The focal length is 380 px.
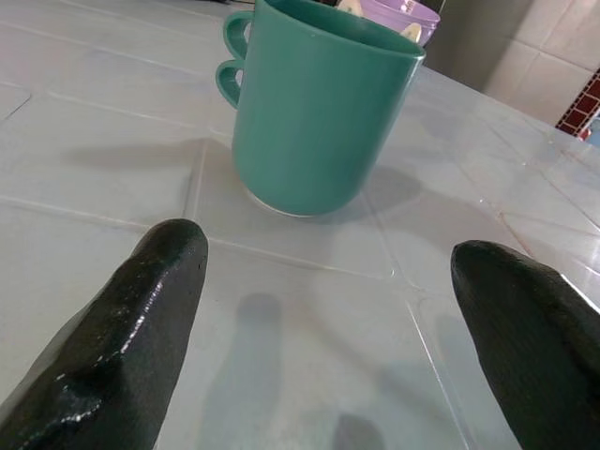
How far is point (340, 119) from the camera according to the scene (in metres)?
0.17

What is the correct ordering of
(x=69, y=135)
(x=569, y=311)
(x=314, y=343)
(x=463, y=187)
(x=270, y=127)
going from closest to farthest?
(x=569, y=311), (x=314, y=343), (x=270, y=127), (x=69, y=135), (x=463, y=187)

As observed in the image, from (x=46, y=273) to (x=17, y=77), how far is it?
185mm

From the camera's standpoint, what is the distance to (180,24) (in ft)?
1.45

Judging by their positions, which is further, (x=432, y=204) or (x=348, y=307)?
(x=432, y=204)

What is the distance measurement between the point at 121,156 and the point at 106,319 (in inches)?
6.81

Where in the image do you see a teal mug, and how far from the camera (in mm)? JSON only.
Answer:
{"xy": [314, 104], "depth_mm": 163}

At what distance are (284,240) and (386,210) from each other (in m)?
0.08

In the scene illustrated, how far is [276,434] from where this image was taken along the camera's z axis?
0.12 metres

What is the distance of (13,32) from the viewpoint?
30.4 centimetres

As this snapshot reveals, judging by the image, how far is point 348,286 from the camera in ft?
0.58

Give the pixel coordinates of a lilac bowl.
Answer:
(389, 12)

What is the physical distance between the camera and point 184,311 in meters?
0.08

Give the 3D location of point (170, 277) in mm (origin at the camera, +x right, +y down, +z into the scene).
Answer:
(-26, 10, 74)

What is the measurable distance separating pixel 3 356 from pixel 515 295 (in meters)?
0.14

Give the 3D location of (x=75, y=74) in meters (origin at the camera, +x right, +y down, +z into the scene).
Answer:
(-0.166, -0.110, 0.275)

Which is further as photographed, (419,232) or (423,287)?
(419,232)

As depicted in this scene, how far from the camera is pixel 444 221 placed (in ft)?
0.82

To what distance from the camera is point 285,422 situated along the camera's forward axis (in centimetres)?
12.1
